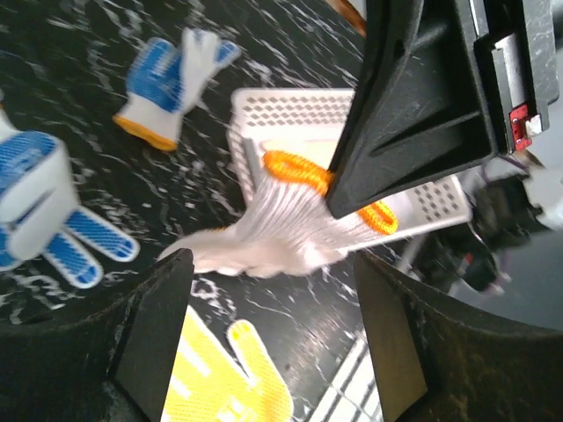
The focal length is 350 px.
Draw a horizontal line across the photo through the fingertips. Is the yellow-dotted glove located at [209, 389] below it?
yes
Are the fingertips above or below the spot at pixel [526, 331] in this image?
above
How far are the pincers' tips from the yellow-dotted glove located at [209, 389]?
10.2 inches
